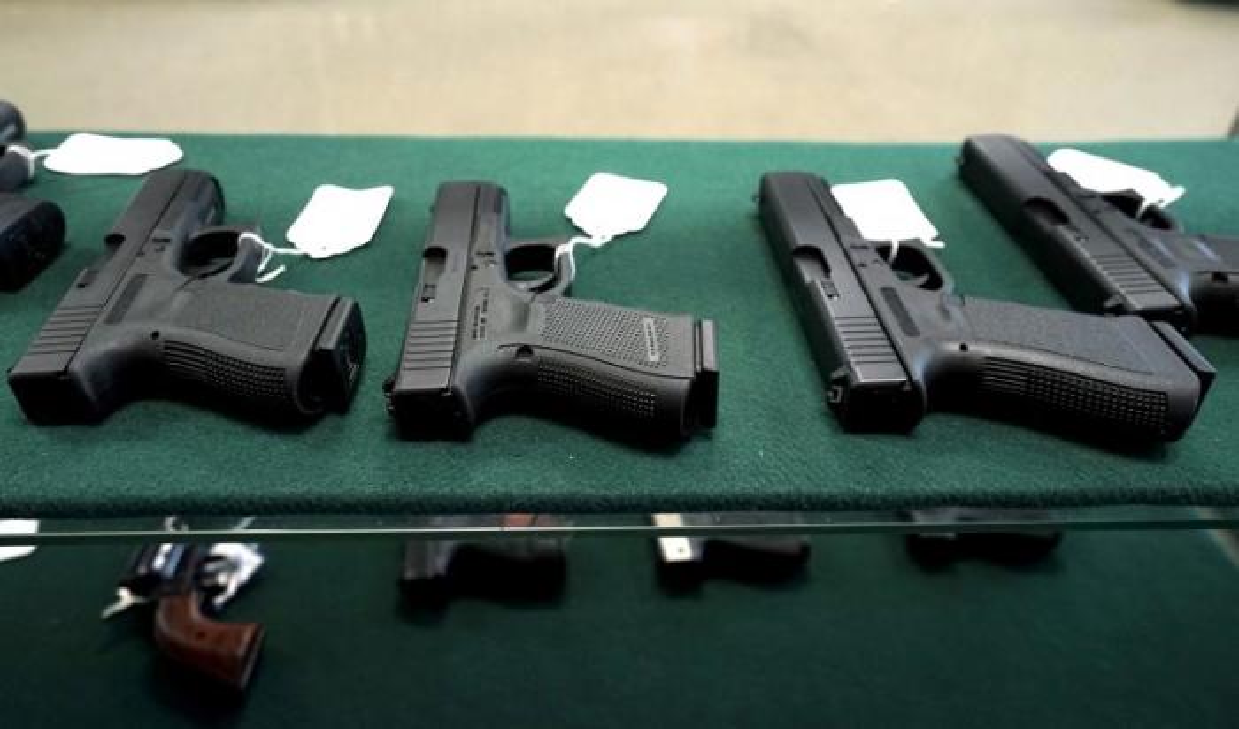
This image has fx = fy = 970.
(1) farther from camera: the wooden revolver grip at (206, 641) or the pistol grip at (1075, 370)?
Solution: The wooden revolver grip
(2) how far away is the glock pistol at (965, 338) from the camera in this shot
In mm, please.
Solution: 356 mm
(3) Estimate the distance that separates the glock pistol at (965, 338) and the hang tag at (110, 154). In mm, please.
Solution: 448 mm
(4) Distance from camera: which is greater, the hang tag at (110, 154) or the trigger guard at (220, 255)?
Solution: The hang tag
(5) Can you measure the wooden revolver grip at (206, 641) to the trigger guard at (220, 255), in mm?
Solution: 199 mm
